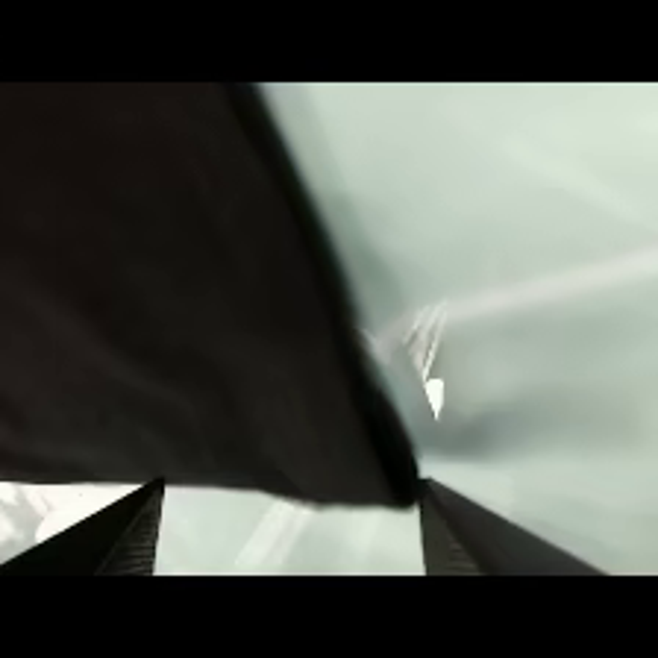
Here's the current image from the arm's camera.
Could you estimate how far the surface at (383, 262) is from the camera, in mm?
I'd estimate 150 mm.
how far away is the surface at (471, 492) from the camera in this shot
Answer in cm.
It's 18.4 cm away.
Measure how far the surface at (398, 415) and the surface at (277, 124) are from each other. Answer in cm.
Roughly 8.0 cm.
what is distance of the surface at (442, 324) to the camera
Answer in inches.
Approximately 6.0 in.
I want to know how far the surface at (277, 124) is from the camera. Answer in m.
Somewhere near 0.142 m.
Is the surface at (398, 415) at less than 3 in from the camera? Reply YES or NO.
NO
